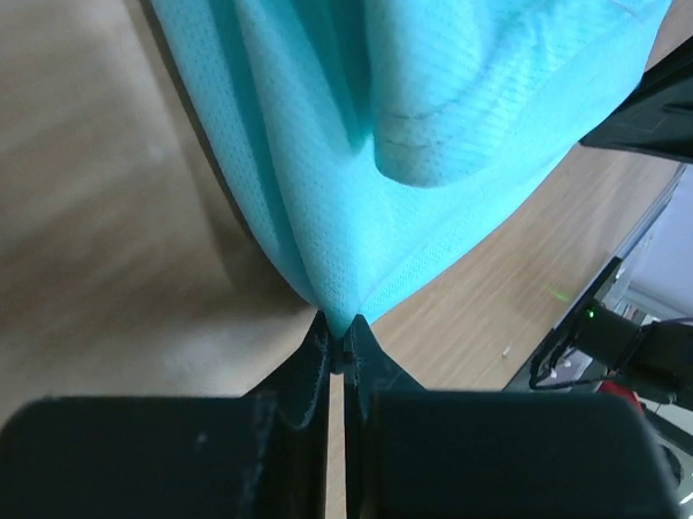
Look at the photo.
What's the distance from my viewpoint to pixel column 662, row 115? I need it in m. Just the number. 0.213
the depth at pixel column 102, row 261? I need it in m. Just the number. 0.094
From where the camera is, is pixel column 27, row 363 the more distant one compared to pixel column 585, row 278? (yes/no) No
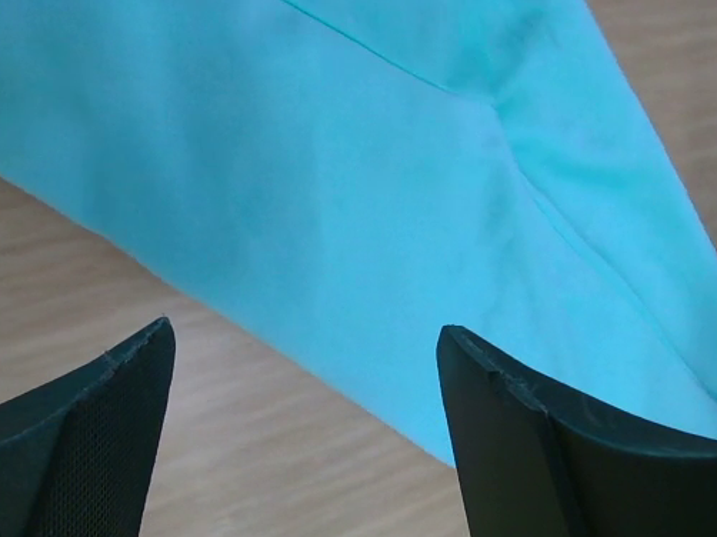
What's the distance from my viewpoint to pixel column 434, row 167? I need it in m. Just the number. 0.239
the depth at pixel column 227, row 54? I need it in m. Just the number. 0.193
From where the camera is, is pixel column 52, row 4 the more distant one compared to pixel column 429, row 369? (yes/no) No
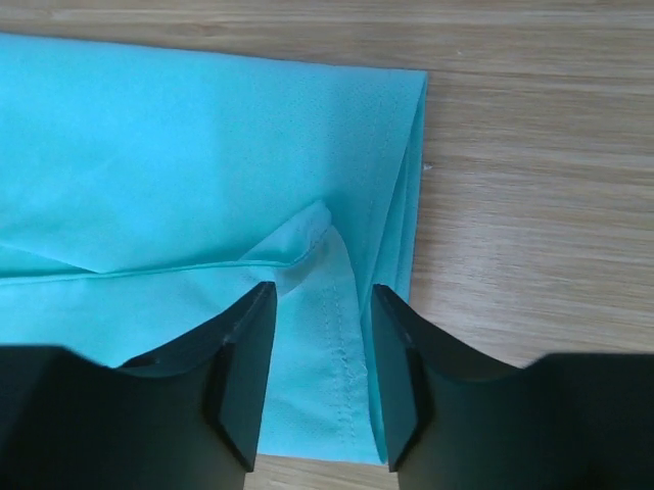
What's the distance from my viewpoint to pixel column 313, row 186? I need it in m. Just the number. 0.178
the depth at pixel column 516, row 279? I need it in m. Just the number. 0.173
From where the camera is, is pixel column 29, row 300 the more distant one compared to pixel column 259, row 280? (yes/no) Yes
